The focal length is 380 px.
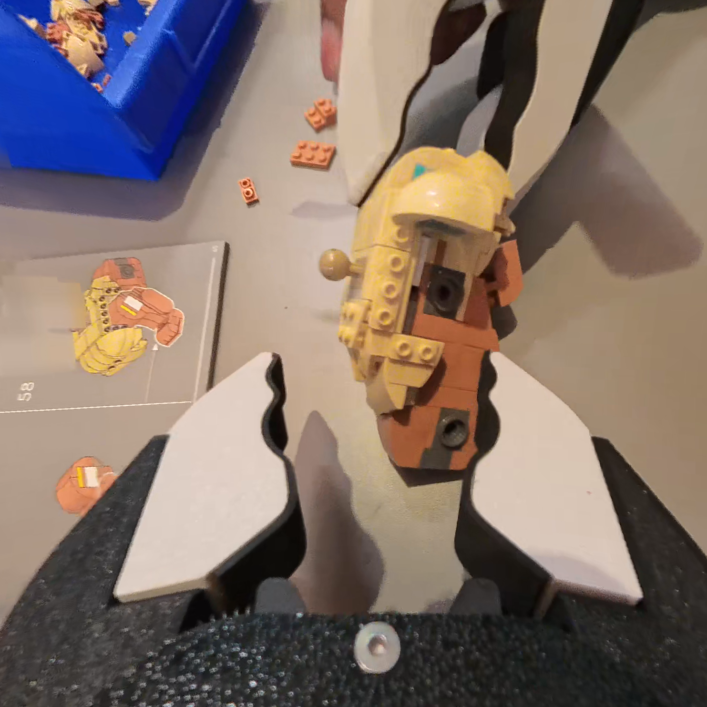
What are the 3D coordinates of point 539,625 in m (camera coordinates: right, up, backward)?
(0.025, -0.036, -0.046)

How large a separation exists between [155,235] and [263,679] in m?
0.25

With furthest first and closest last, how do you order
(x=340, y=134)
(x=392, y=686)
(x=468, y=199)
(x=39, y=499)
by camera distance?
(x=39, y=499), (x=340, y=134), (x=468, y=199), (x=392, y=686)

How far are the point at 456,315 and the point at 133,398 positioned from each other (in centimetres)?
16.1

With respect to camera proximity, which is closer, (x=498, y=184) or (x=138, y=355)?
(x=498, y=184)

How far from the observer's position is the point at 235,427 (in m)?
0.09

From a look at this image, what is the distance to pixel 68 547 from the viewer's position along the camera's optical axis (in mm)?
66

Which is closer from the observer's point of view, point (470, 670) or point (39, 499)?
point (470, 670)

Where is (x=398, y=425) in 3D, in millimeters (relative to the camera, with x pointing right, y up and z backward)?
(17, -27, -137)

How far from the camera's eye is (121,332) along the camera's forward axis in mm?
215

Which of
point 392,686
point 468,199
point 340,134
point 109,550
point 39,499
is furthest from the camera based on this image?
point 39,499

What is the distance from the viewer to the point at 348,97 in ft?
0.41

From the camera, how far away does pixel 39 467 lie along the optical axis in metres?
0.19

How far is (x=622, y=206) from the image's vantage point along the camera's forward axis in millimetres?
195

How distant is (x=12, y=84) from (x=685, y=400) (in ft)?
1.11

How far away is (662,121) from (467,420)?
0.21 m

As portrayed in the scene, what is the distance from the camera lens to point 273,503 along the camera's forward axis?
0.07 metres

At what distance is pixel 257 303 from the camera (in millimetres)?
211

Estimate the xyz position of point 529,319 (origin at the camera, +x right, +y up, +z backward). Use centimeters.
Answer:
(8.5, 1.5, -18.0)

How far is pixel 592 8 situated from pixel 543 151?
0.04 m

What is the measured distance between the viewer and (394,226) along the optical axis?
0.383 ft

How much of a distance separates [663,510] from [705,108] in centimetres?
25.8

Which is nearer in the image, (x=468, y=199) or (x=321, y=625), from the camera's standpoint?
(x=321, y=625)
